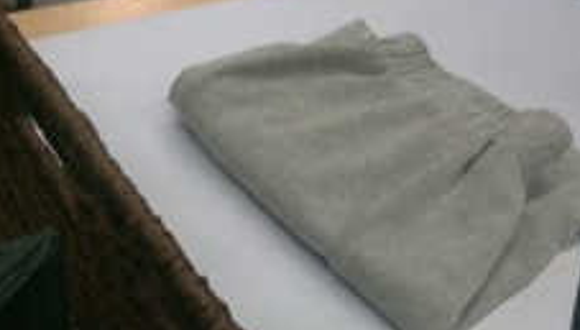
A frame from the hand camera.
Which lies at a shorter distance from the camera: point (348, 313) or point (180, 37)?
Point (348, 313).
What's the z-distance of the garment at (397, 185) from the camera?
0.29 m.
How far does point (379, 152) lie from the point of view of this shot?
0.32 m.
Tell me how far into the scene point (47, 241) sits, measured from the camera.
0.08 m.
Determine the distance from point (348, 313) to the garment at (397, 185).
0.07 m.
Depth ordering question: point (11, 52) in front of point (550, 121) relative to the camera?
Yes.
How far is point (26, 213) from where the picture was taken?
0.26 m.
